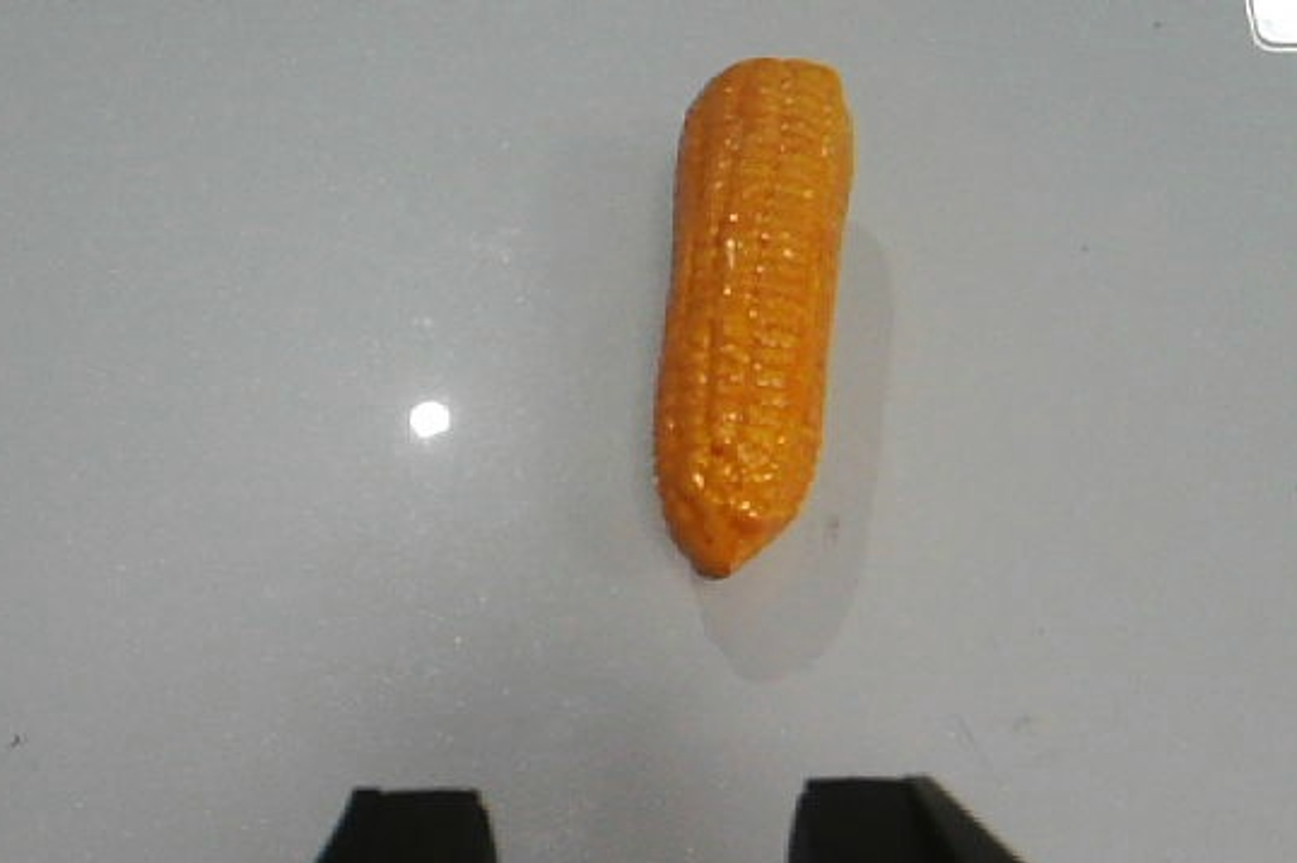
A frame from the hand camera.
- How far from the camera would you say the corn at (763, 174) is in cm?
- Roughly 27.9 cm.
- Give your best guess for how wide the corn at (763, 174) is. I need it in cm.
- Roughly 3.8 cm.
